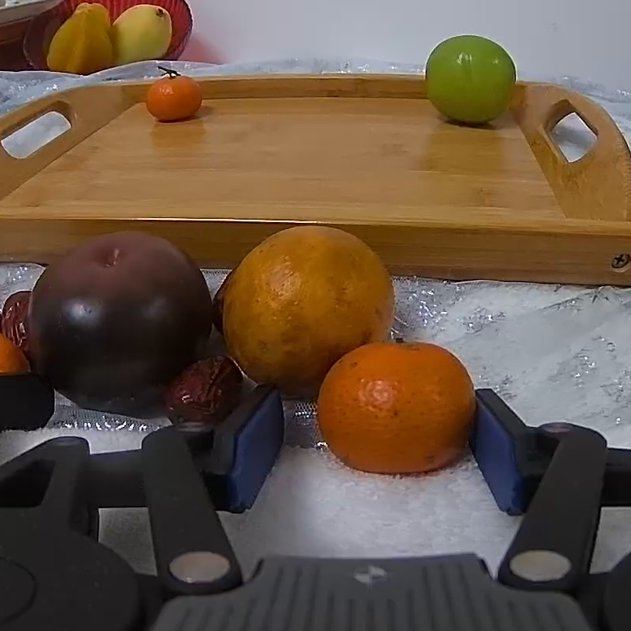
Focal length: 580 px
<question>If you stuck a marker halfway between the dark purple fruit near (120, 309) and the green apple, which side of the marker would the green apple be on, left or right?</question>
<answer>Right.</answer>
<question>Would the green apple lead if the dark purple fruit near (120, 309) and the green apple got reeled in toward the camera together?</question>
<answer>No.</answer>
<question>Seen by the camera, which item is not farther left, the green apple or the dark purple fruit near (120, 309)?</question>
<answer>The green apple.</answer>
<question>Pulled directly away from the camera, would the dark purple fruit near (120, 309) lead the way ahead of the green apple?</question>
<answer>No.</answer>
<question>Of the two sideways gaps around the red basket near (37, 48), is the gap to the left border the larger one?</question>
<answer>No.</answer>
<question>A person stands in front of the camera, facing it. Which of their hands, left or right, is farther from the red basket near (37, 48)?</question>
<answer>Left.</answer>
